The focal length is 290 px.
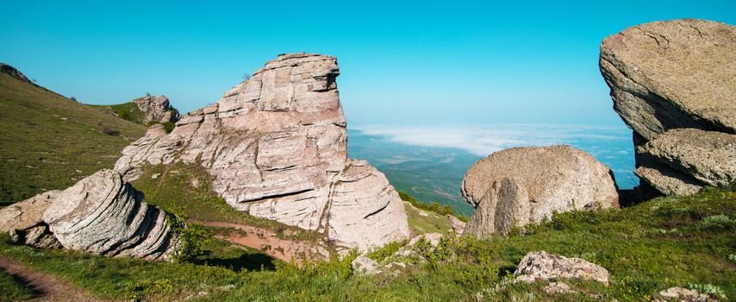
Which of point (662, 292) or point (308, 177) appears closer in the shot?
point (662, 292)

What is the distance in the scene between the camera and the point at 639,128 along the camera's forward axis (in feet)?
66.6

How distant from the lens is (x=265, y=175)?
3869 cm

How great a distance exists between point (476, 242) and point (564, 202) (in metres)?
8.06

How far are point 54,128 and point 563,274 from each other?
288 feet

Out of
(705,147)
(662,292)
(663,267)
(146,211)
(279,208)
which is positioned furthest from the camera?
(279,208)

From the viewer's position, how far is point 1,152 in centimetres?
4256

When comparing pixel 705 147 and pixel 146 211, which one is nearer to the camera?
pixel 705 147

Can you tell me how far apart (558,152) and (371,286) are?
17.4 metres

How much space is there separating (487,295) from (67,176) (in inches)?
2140

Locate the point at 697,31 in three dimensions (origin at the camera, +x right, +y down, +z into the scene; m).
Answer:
(21.49, -7.78, 19.19)

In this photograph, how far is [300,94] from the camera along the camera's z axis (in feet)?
140

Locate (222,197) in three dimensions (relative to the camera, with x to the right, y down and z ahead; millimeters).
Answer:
(-18795, 5967, 38094)

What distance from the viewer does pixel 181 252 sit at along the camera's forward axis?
21703mm

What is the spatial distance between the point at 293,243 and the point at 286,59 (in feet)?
86.5

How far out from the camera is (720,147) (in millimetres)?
15617

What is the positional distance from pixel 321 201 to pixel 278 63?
21.6 metres

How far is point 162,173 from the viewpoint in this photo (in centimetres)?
4044

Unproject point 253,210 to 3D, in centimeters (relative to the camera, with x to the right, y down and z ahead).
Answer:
(-1446, 748, 3728)

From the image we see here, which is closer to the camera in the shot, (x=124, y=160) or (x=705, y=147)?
(x=705, y=147)

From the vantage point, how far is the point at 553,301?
26.8 ft

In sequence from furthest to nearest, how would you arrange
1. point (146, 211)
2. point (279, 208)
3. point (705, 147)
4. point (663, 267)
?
point (279, 208)
point (146, 211)
point (705, 147)
point (663, 267)

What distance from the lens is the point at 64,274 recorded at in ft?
48.5
